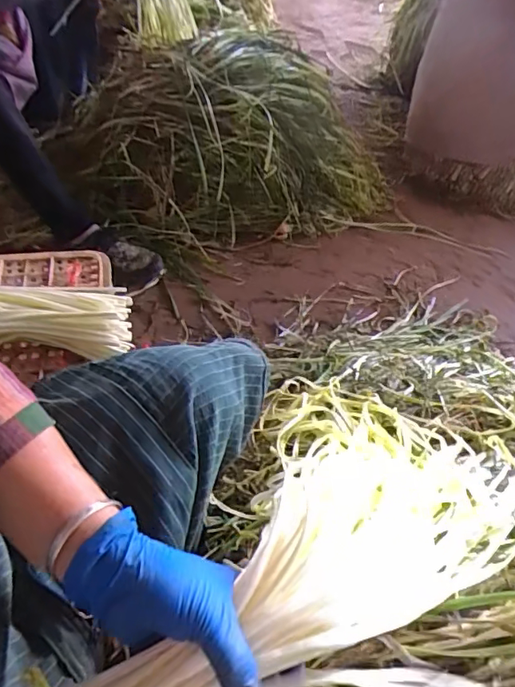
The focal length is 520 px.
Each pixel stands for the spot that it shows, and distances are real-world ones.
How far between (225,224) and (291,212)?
166mm

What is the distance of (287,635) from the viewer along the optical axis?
0.308m

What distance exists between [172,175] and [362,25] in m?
1.633

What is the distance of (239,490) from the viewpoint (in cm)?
62.6

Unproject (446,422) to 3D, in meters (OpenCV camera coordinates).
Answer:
(0.253, 0.105, 0.691)

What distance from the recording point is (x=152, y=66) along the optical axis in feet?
3.553

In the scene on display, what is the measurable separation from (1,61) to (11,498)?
113.2 cm

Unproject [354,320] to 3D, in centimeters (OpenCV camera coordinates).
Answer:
(21.3, -5.0, 112.7)

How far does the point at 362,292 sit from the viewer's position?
1.202 m

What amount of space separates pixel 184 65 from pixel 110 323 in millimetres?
705

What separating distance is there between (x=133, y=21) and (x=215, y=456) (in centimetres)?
148.0

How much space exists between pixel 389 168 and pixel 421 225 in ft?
0.897

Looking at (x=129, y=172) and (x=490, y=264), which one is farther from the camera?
(x=490, y=264)

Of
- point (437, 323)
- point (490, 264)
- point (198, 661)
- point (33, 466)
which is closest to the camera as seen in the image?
point (198, 661)

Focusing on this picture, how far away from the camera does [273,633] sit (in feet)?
1.013

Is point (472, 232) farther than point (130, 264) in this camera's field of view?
Yes

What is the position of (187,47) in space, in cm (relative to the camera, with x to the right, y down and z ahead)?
(-14.7, -61.8, 107.7)

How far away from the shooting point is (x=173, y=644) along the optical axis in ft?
1.010

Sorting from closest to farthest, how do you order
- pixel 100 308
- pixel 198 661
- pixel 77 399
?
pixel 198 661 < pixel 77 399 < pixel 100 308

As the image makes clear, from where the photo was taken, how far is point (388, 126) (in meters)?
1.701

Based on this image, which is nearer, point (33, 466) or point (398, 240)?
point (33, 466)

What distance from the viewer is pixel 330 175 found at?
130.7 cm

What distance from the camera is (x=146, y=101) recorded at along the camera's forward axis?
1.118 meters
